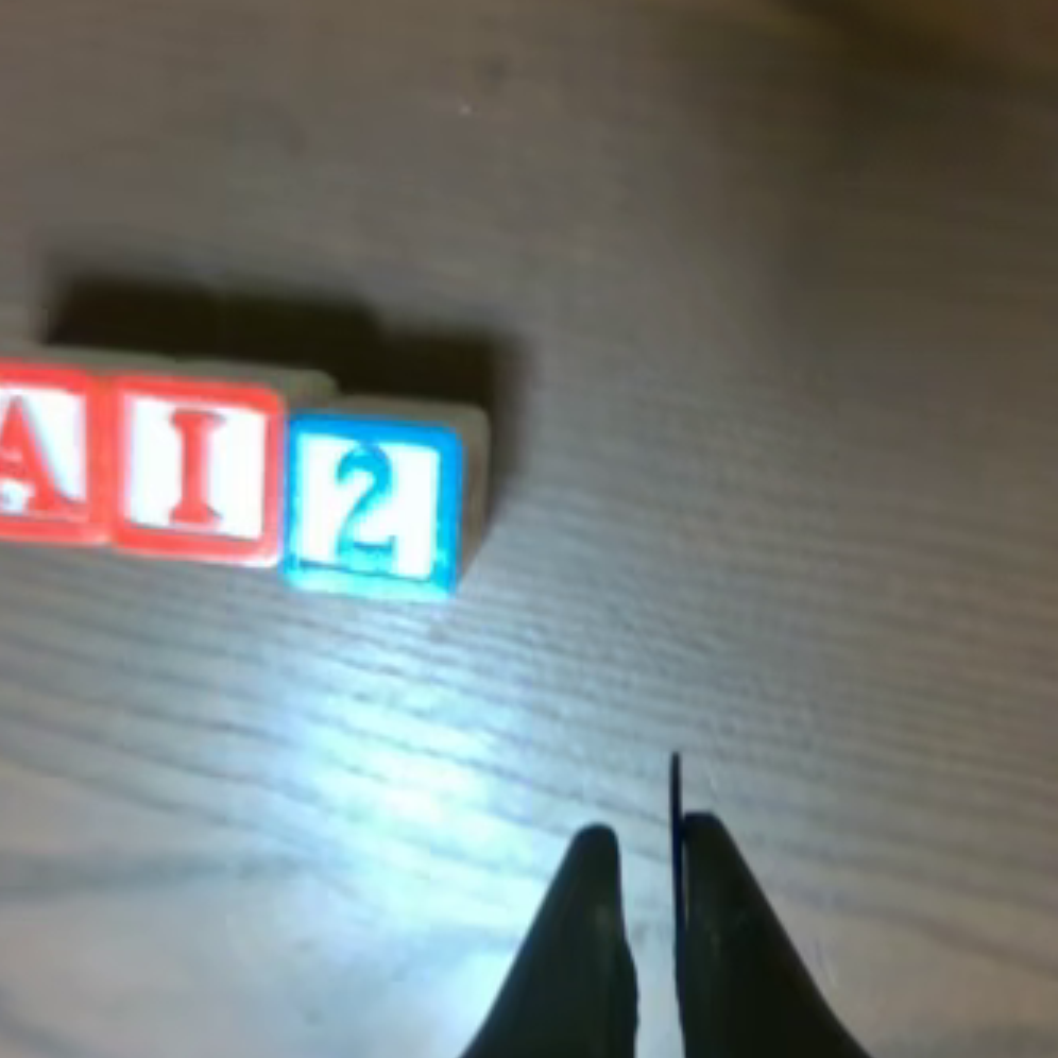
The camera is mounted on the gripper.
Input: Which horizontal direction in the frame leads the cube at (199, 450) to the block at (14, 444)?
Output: Left.
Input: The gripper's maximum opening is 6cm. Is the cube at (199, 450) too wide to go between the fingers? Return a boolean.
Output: False
